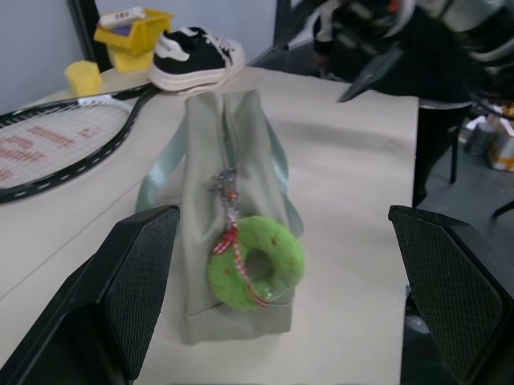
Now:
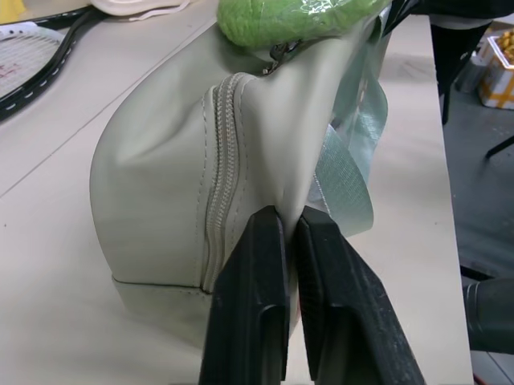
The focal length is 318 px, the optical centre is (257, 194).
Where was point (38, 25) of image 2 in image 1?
[112, 97]
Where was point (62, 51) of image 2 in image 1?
[130, 119]
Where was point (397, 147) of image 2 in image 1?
[372, 207]
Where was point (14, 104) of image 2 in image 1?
[98, 158]
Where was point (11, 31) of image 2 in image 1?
[93, 101]
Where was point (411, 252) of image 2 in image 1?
[367, 282]
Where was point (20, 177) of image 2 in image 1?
[102, 211]
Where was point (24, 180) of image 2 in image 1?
[105, 214]
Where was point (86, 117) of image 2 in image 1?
[147, 171]
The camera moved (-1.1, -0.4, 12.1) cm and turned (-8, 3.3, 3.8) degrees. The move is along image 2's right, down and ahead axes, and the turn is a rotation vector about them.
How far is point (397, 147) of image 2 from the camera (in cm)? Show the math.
Same point in image 1: (372, 207)
Lens distortion: small
Corrected for the turn = (372, 207) rotated by (8, -3.3, -3.8) degrees = (351, 156)
Shift in x = 351 - 397 = -46 px
Pixels from centre = 351 - 257 = 94 px
Depth = (focal length * move right - pixels from centre * move ahead) / shift = (318 * (-1.1) - 94 * 12.1) / (-46) = (-349.8 - 1137.4) / (-46) = -1487.2 / (-46) = 32.3 cm
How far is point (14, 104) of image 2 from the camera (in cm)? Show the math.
Same point in image 1: (98, 158)
Lens distortion: too large to triangulate
Depth by eye: about 35.4 cm
